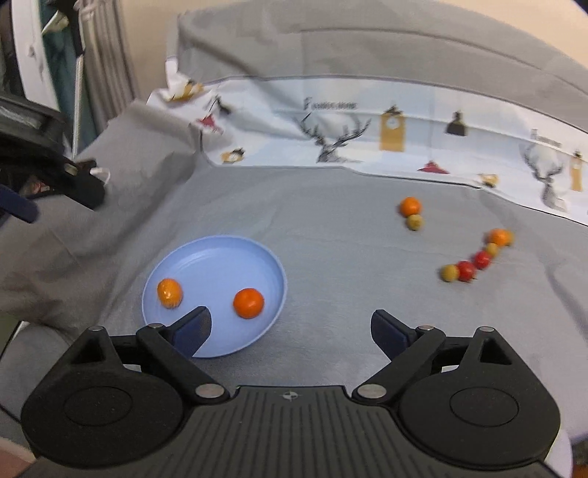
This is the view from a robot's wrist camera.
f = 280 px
- If every pixel's x is replaced by image width minus x, does the yellowish fruit at <415, 221> then sit to the left or right of the deep orange fruit at <248, 302>?
A: right
B: left
- B
- A gripper sweeps horizontally across the image from the left edge to the right edge. Which does it pass first, the yellowish fruit at <415, 221> or the deep orange fruit at <248, 302>?
A: the yellowish fruit
B: the deep orange fruit
- B
